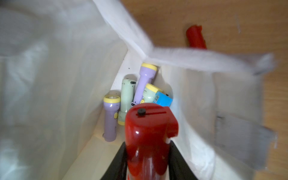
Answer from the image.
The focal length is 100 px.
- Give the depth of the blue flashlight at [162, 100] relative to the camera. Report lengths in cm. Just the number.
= 21.8
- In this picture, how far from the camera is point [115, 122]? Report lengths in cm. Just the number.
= 27.4
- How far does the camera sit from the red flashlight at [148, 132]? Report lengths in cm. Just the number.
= 6.6
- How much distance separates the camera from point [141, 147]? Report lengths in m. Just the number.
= 0.068
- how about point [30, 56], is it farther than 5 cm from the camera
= Yes.
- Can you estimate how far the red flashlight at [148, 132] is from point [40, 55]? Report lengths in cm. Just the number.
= 10.3
